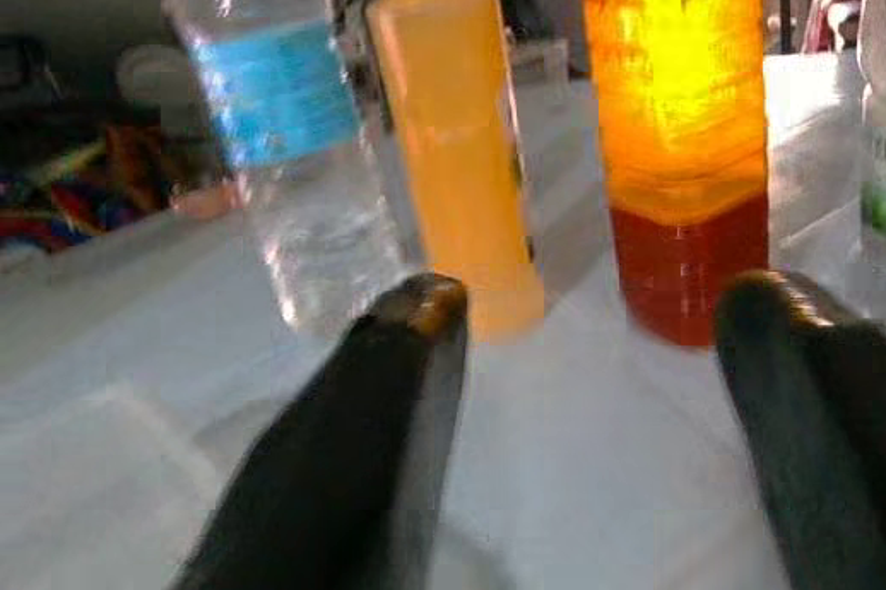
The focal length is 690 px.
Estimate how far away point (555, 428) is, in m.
0.248
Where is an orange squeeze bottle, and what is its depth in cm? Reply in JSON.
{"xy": [448, 135], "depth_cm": 27.8}
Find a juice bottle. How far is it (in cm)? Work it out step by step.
Pixel: (679, 93)
Opposite edges: (598, 102), (763, 96)
Apparent span = √((763 − 598)² + (102 − 96)²) = 165 px
Physical span ≈ 5.9 cm
Depth = focal length × physical span ÷ apparent span = 690 × 5.9 ÷ 165 = 24.7 cm
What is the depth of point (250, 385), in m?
0.300
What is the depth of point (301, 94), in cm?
29.6
